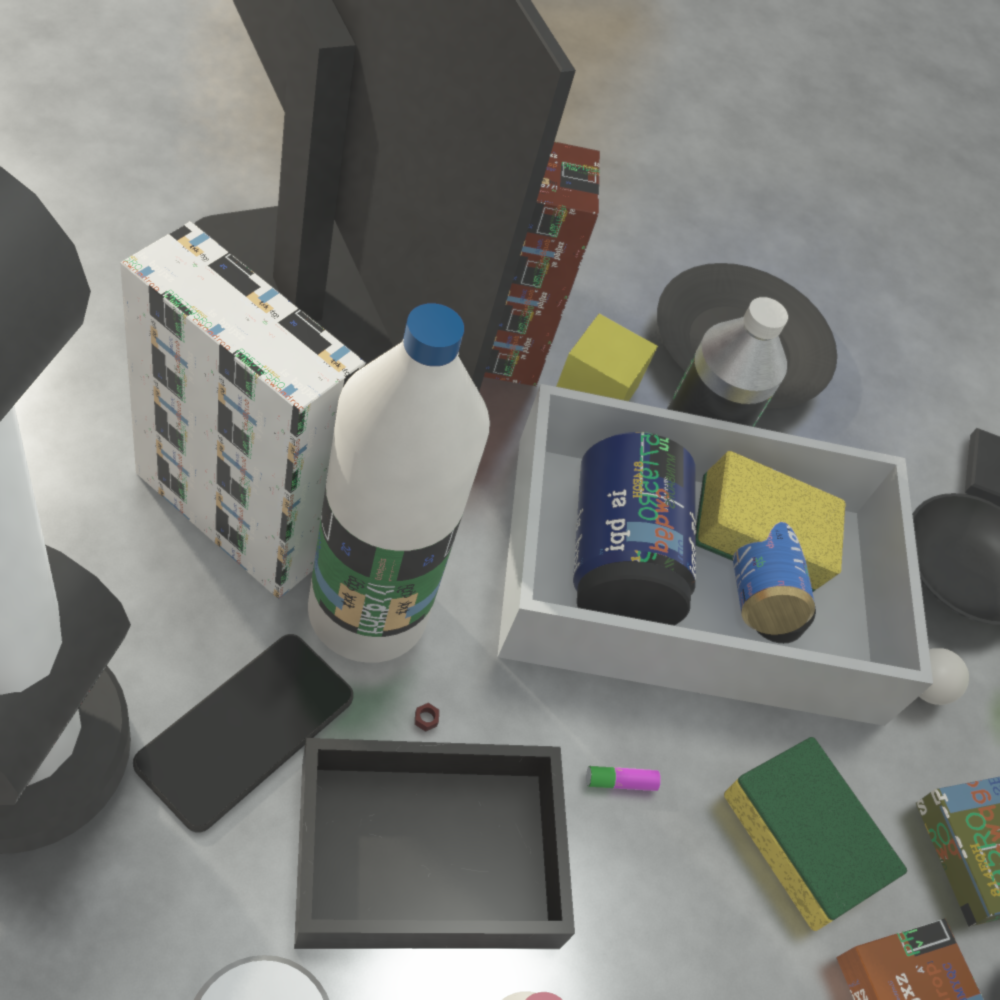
Distance from pixel column 329, row 774 to the bowl at column 960, row 554? Report lengths in cm. No need to be exact.

56

distance from camera to the bowl at column 960, row 554? Report lengths in cm. No need to be exact.

103

Depth order question: does the ball at column 946, row 677 come after the bottle at column 396, row 490 going away from the camera? Yes or no?

Yes.

Is pixel column 837, row 863 nearer the camera than pixel column 729, row 62, or is it the reverse?

pixel column 837, row 863

Compute the depth of pixel column 285, row 700 in camera coordinates. Report lengths in cm. No need to be exact.

83

